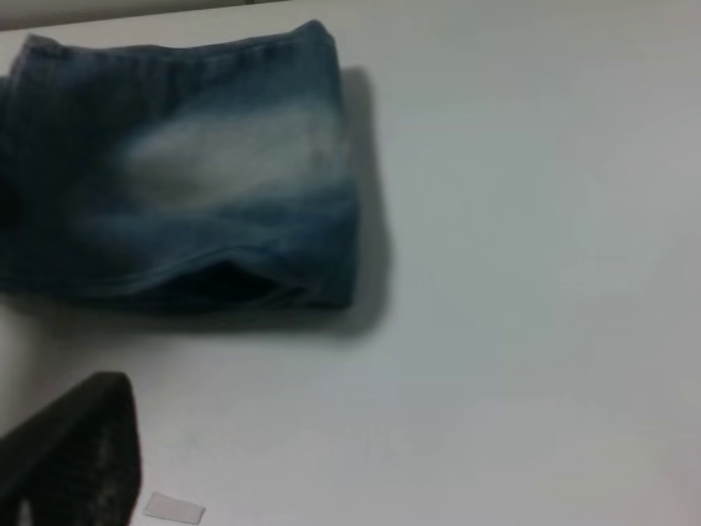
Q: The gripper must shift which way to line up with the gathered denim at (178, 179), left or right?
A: Left.
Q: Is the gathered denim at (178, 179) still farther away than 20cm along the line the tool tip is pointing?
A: Yes.
